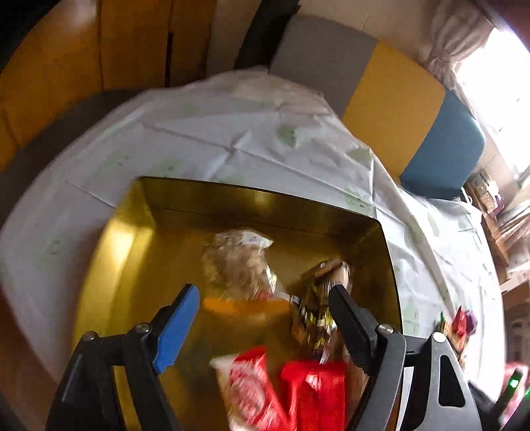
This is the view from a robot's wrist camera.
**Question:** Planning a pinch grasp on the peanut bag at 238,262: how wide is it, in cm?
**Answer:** 5.3 centimetres

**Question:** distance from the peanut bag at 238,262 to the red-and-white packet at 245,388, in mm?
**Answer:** 106 millimetres

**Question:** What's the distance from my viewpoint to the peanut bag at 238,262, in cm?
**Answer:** 16.5 centimetres

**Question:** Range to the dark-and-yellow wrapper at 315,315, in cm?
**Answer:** 15.5 centimetres

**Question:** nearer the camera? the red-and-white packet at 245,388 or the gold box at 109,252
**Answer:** the red-and-white packet

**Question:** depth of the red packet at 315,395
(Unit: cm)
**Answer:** 12.9 centimetres

